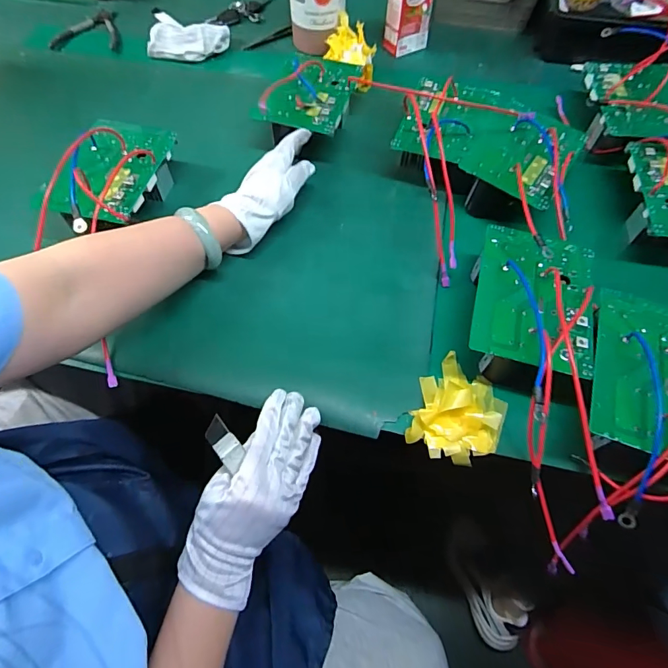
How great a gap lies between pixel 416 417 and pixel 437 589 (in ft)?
2.21

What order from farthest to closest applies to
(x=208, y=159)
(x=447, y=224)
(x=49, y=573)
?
(x=208, y=159) > (x=447, y=224) > (x=49, y=573)

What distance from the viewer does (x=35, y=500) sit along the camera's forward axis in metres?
0.30

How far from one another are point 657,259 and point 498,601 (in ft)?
2.23

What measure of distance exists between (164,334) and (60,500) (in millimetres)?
180

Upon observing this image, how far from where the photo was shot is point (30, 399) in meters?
0.49

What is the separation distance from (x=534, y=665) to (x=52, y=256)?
107.9cm

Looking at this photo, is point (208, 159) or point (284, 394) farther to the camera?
point (208, 159)

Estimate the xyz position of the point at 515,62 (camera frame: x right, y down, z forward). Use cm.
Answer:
(30.4, -45.5, 71.2)

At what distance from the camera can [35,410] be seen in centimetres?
49.1

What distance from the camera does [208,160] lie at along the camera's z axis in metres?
0.57

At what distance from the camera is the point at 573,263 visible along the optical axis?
0.43 meters

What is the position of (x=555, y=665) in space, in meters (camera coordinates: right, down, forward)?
(0.437, 0.654, 0.840)

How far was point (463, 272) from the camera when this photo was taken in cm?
49.6

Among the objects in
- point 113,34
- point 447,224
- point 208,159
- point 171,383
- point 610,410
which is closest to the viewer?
point 610,410

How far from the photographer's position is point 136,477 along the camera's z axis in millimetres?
482

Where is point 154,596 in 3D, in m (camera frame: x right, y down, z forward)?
(-0.161, 0.236, 0.383)

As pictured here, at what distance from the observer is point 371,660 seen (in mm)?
452

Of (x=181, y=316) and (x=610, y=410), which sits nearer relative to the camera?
(x=610, y=410)

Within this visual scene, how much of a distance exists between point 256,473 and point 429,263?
0.30 m

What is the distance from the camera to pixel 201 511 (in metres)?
0.36

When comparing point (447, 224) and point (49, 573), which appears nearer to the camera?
point (49, 573)

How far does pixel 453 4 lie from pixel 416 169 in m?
0.39
